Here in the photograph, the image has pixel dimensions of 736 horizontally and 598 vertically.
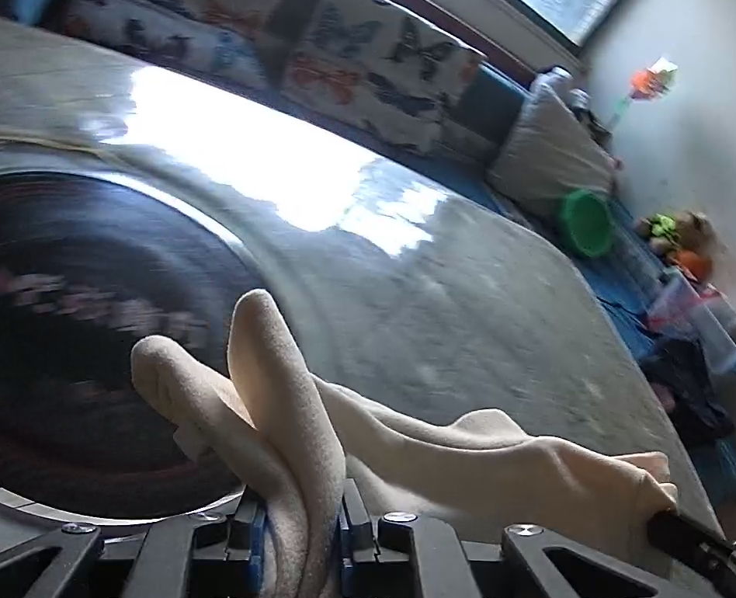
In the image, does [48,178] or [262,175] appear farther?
[262,175]

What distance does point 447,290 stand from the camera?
49.1 centimetres

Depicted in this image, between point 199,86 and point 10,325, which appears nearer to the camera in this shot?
point 10,325

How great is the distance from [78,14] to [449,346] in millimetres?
1361

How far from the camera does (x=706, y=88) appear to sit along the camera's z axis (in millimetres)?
2255

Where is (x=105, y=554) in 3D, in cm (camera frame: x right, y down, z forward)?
(-4.4, 4.3, 8.4)

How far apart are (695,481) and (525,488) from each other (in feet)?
1.477

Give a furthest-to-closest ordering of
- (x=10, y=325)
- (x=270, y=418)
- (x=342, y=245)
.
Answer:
1. (x=342, y=245)
2. (x=10, y=325)
3. (x=270, y=418)

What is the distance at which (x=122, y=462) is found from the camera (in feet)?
0.702

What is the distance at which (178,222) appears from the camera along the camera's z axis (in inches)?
13.92

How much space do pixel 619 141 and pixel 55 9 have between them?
2519mm

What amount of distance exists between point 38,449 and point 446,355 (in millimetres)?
287

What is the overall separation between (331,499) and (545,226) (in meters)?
2.170

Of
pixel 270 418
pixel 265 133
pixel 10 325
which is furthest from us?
pixel 265 133

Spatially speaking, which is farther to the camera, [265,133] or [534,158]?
[534,158]

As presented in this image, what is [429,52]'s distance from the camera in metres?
1.821

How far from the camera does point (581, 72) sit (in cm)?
296.1

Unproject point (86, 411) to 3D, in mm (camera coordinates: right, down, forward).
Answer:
(-119, 47, 222)

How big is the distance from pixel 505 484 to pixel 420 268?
0.296 meters

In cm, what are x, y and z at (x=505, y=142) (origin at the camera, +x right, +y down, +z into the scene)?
(55.2, -62.2, 219.7)

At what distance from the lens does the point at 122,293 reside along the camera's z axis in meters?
0.283

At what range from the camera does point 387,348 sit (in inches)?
14.93

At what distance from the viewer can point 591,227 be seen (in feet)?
7.043
